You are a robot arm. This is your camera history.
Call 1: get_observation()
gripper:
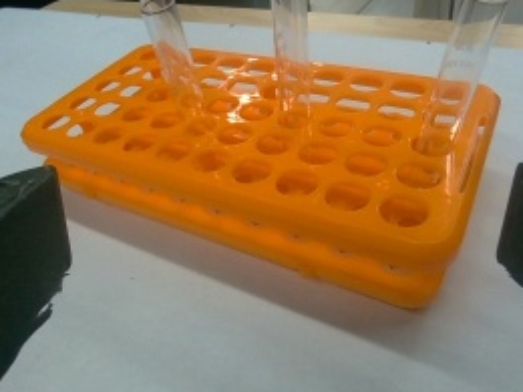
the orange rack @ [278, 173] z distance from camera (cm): 19.3
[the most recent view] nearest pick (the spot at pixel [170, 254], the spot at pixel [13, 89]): spot at pixel [170, 254]
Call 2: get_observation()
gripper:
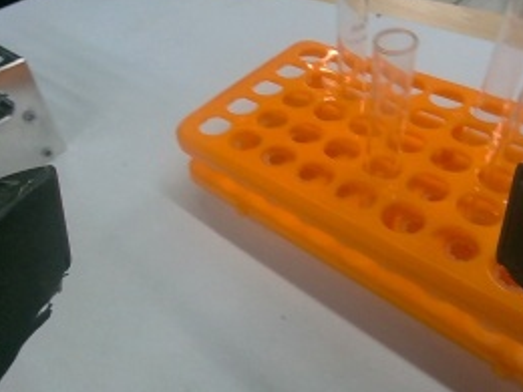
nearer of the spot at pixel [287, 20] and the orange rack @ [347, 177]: orange rack @ [347, 177]
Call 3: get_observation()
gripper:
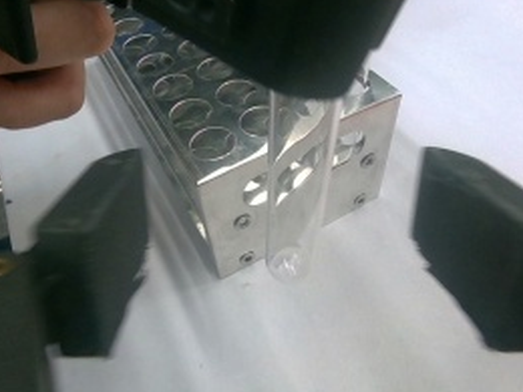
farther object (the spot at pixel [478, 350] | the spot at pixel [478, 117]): spot at pixel [478, 117]
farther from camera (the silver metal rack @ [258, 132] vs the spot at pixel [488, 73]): spot at pixel [488, 73]
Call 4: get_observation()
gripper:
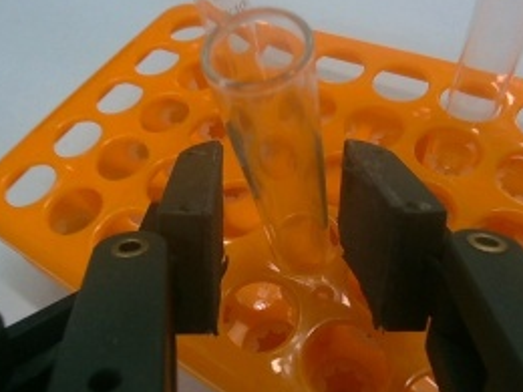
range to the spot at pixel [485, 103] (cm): 12.9
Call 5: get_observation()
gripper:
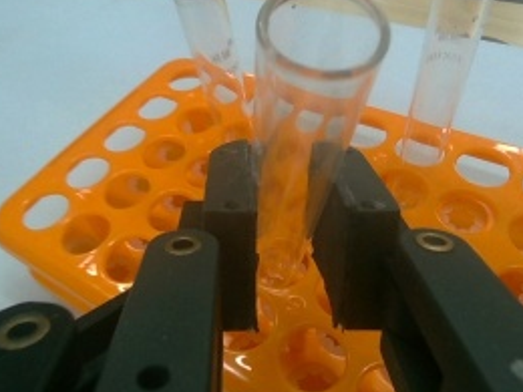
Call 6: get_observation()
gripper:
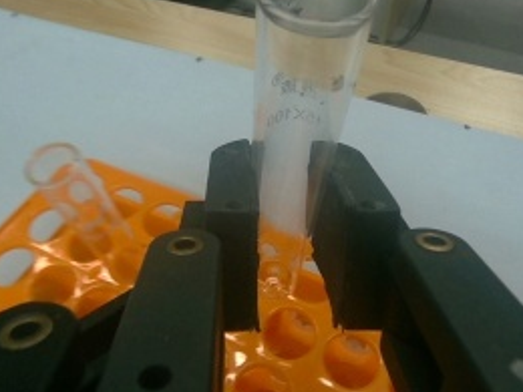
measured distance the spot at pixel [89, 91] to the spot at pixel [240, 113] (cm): 11.7
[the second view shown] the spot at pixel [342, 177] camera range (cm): 20.2
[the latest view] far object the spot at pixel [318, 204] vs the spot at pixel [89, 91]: spot at pixel [89, 91]
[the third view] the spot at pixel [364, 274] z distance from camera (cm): 22.1
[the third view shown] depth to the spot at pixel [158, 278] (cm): 22.8
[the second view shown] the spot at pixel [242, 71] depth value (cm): 36.9
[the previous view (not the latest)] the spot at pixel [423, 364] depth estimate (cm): 7.2
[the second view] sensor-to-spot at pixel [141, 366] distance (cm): 19.8
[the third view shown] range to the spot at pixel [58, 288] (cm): 7.0
